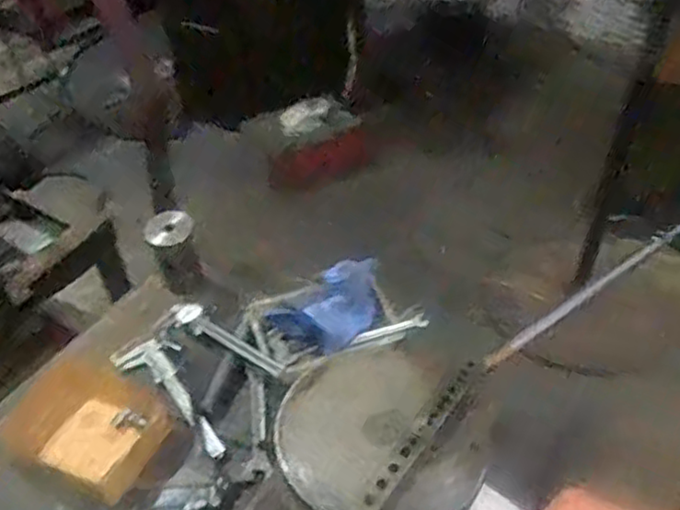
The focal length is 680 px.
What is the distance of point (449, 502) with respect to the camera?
0.591 m

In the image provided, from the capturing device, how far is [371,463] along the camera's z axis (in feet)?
1.948

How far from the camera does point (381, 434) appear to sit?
0.612 metres

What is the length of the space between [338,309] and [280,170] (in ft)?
5.002

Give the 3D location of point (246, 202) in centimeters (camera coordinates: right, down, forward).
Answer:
(-34.1, -18.9, 245.2)

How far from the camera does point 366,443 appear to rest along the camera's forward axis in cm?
60.9

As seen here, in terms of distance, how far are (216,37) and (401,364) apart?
5.990 feet

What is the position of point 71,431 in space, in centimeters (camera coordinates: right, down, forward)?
(-31.5, 20.7, 78.0)

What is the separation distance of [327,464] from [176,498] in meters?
0.220

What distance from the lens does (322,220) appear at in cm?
242.7

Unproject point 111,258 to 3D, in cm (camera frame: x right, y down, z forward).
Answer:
(-39.7, 0.6, 116.2)

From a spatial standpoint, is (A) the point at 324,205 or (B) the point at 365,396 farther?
(A) the point at 324,205

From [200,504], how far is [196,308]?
0.893ft

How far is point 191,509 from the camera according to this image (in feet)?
2.333

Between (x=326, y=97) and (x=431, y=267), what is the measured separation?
650mm

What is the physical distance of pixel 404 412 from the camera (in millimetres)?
635

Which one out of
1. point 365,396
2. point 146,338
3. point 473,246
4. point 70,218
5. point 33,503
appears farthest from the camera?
point 473,246

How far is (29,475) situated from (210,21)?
175.5 centimetres

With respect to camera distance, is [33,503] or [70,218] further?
[70,218]

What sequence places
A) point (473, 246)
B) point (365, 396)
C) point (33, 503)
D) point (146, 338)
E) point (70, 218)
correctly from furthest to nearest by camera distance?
point (473, 246) → point (70, 218) → point (146, 338) → point (33, 503) → point (365, 396)

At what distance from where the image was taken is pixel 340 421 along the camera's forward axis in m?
0.622

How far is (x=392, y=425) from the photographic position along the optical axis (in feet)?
2.022

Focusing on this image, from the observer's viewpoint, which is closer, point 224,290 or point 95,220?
point 224,290
